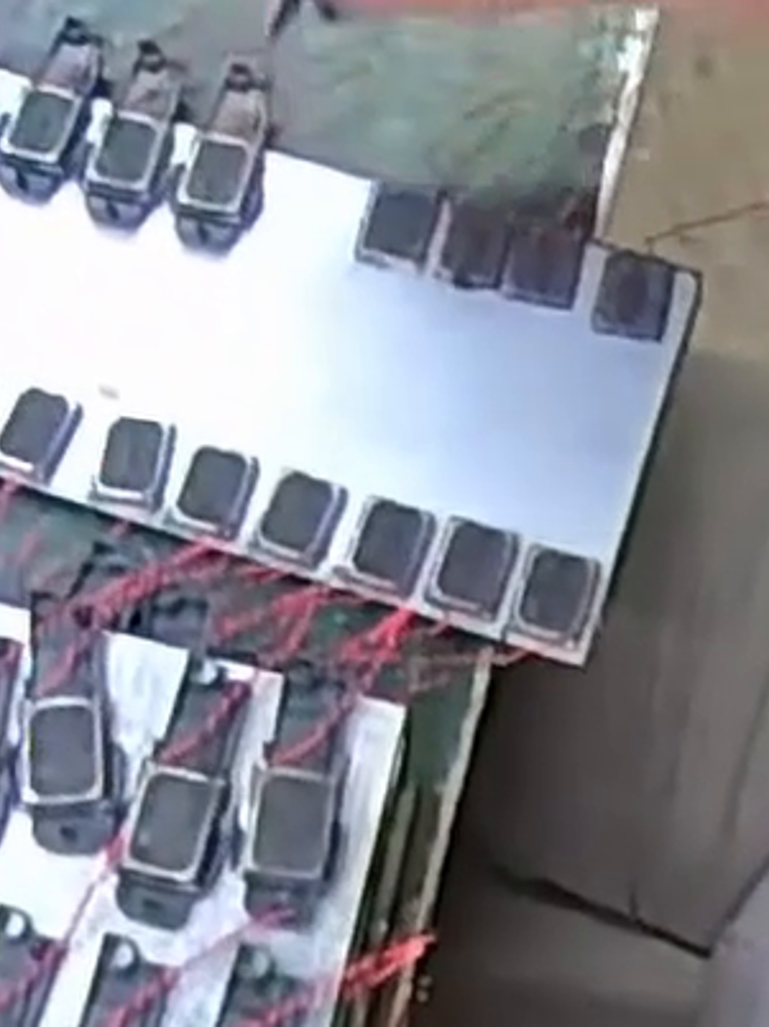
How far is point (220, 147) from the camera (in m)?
0.35
